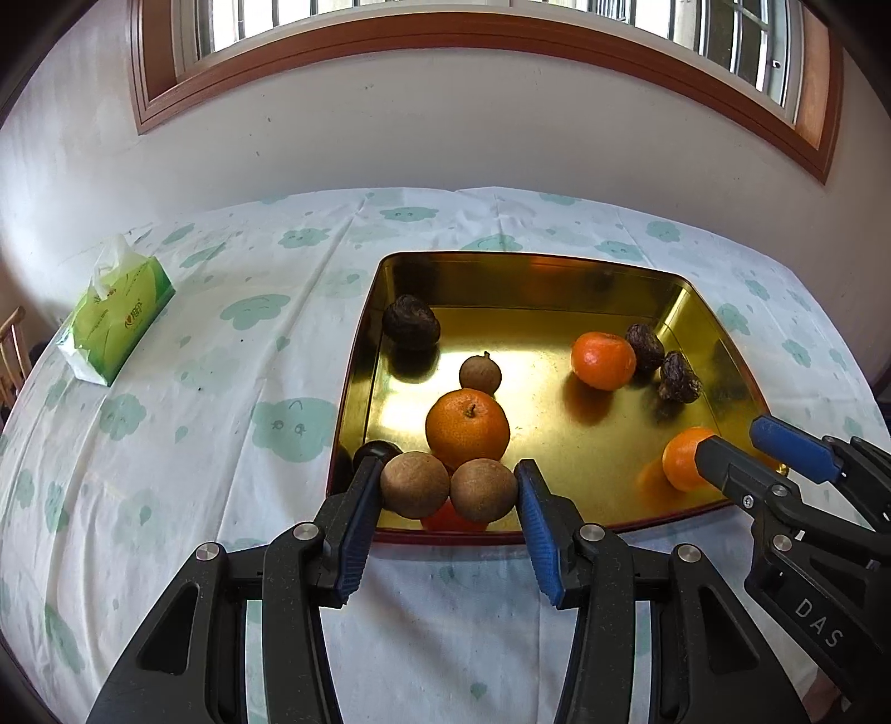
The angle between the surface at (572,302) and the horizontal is 87 deg.
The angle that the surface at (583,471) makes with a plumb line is 90 deg.
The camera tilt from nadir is 41 deg.
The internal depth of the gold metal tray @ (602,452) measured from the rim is 0.046 m.
